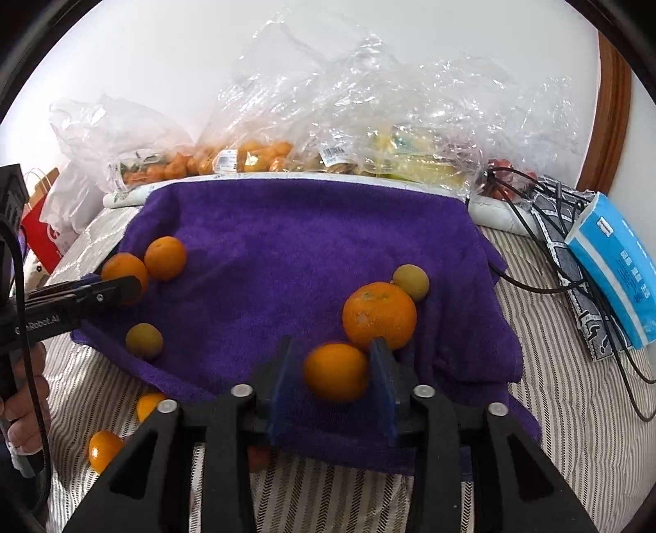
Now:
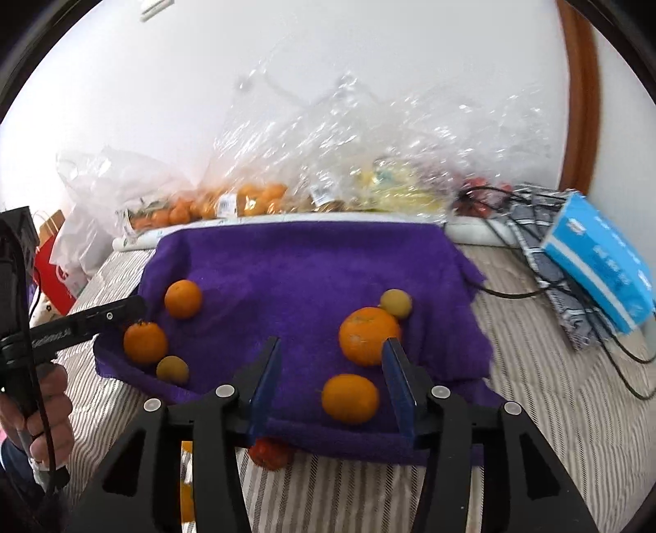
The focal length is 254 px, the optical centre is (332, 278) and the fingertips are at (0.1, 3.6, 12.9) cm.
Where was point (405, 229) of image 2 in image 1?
[424, 199]
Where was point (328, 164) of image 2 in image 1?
[342, 123]
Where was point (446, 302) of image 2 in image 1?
[467, 286]
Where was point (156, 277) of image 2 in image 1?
[140, 232]
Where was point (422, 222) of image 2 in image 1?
[444, 194]
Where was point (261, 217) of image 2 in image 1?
[263, 173]
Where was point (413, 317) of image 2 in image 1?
[429, 300]
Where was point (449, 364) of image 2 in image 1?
[468, 360]
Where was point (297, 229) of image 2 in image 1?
[301, 188]
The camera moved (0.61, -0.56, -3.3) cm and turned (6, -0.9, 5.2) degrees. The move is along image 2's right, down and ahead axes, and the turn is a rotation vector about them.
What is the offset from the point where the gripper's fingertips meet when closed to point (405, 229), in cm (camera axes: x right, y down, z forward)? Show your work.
Match in image 1: (424, 199)
Lens distortion: too large to triangulate
Estimated depth: about 24.6 cm
Right of the camera: about 7.3 cm
Down from the camera: about -5.0 cm
From the fingertips = (right, down, depth) - fingertips = (7.3, -5.0, 24.6) - (0.1, 3.6, 12.9) = (7.2, -8.6, 11.7) cm
Would the fingertips close on that exact spot? no
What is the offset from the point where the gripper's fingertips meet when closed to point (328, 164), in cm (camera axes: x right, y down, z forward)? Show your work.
Match in image 1: (342, 123)
Lens distortion: too large to triangulate
Estimated depth: about 31.3 cm
Right of the camera: about -0.6 cm
Down from the camera: about -15.2 cm
From the fingertips = (right, down, depth) - fingertips = (-0.6, -15.2, 31.3) - (0.1, 3.6, 12.9) = (-0.7, -18.8, 18.4) cm
Would the fingertips close on that exact spot? no
